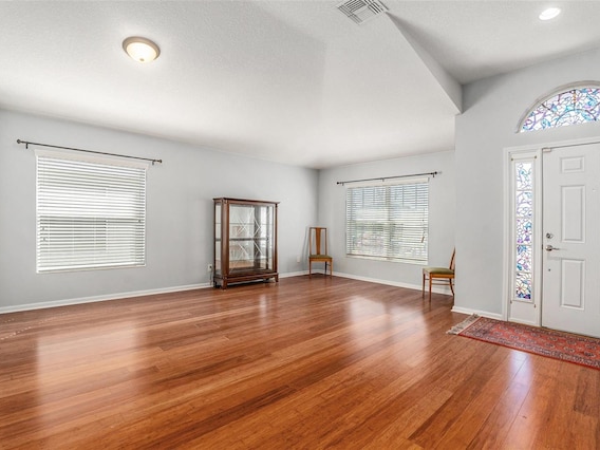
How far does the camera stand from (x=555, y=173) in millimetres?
3354

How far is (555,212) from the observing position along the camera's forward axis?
3353mm

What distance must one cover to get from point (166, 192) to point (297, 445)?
4662 mm

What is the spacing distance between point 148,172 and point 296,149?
2497 millimetres

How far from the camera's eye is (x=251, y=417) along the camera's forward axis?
1.90 meters

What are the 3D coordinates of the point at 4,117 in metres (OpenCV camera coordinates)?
(-3.62, -1.32, 4.14)

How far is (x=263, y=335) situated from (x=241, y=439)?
1617mm

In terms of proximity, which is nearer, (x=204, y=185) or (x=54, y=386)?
(x=54, y=386)

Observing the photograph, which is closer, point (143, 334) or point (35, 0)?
point (35, 0)

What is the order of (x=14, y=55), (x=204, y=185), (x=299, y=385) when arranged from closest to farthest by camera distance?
1. (x=299, y=385)
2. (x=14, y=55)
3. (x=204, y=185)

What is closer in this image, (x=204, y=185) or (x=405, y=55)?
(x=405, y=55)

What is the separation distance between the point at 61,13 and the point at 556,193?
15.5 feet

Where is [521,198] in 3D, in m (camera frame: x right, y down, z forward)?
(2.55, -0.31, 3.61)

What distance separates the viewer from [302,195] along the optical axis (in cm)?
752

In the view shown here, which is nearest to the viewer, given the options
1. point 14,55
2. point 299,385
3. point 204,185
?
point 299,385

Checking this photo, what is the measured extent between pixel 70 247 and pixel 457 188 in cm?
528

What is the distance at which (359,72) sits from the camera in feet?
10.8

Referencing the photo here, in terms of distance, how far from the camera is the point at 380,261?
652cm

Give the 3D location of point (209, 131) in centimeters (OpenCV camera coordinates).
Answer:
(-135, -141, 494)

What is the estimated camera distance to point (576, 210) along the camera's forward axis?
10.6 feet

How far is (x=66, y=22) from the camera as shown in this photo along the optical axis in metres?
2.53

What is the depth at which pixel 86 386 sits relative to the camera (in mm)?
2306

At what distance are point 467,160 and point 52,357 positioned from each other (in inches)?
188
